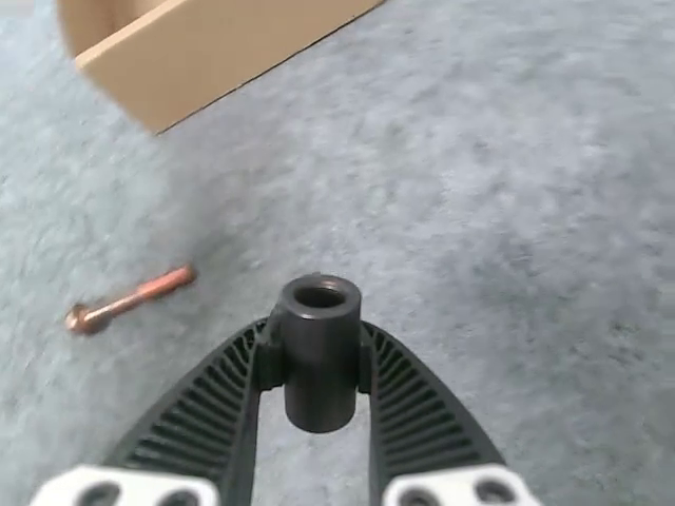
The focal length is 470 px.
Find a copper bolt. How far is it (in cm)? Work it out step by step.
Pixel: (82, 320)
Endpoints: (67, 325), (192, 280)
Size in the image = √((192 − 67)² + (325 − 280)²) = 133 px
Real size ≈ 7.0 cm
Distance = focal length × real size / size in the image = 470 × 7.0 / 133 = 24.7 cm
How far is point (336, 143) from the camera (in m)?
0.27
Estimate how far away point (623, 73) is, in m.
0.24
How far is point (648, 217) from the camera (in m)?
0.21
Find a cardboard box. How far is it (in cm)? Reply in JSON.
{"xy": [165, 57], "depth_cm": 26.8}
